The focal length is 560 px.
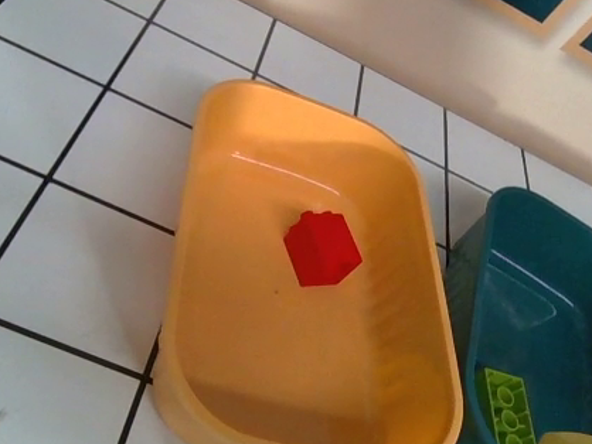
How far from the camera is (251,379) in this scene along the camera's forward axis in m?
0.317

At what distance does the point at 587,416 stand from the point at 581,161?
31.9 centimetres

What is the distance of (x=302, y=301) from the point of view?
36.7 cm

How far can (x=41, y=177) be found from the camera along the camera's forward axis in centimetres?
33.5

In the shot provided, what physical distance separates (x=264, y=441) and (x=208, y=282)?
130mm

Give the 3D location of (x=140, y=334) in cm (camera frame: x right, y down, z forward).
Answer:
(-8.7, 6.3, 30.5)

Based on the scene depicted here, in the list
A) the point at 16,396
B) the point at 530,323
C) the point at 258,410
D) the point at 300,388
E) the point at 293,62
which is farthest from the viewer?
the point at 293,62

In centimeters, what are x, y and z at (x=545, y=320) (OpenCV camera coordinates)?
(20.4, 8.1, 47.2)

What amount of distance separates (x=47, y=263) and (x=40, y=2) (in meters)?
0.238

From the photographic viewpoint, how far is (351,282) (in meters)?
0.397

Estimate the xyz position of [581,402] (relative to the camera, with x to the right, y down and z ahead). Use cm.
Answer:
(21.5, 13.7, 43.5)

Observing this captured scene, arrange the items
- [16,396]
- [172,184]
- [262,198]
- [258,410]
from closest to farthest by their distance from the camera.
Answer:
[16,396] < [258,410] < [172,184] < [262,198]

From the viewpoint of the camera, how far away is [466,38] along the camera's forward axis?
56.6cm

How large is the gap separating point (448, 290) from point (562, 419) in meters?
0.125

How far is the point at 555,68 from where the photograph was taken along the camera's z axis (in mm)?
576

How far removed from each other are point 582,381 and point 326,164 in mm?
262

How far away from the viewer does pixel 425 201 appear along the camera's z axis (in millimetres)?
383

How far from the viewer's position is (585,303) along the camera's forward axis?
48.6 centimetres

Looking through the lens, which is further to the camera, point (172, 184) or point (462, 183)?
point (462, 183)

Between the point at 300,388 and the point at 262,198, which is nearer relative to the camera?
the point at 300,388

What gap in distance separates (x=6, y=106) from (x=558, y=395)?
0.443m

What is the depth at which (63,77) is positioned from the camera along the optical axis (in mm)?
392
